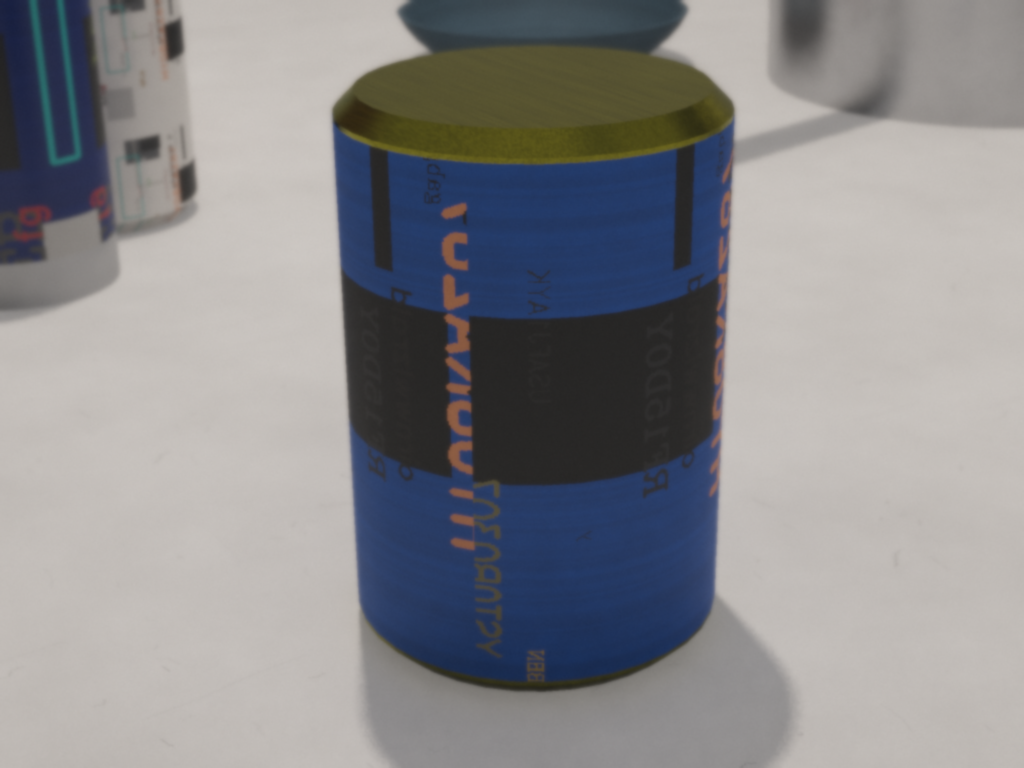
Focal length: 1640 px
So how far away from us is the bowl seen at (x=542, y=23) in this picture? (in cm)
Around 85.7 cm.
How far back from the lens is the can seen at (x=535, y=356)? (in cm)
Around 28.2 cm.
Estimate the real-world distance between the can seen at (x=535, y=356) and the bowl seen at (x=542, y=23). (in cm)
Around 60.4 cm.
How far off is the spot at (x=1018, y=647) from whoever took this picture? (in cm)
Around 32.7 cm.
